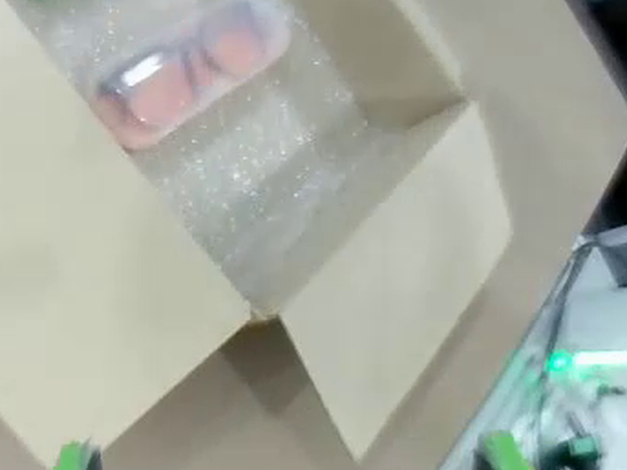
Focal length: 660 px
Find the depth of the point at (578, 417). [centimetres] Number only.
91.9
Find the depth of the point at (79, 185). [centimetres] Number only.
30.8
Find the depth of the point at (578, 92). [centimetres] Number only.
82.6
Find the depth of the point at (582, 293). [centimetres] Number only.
95.1
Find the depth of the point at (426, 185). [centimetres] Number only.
42.9
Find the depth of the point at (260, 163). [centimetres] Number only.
47.4
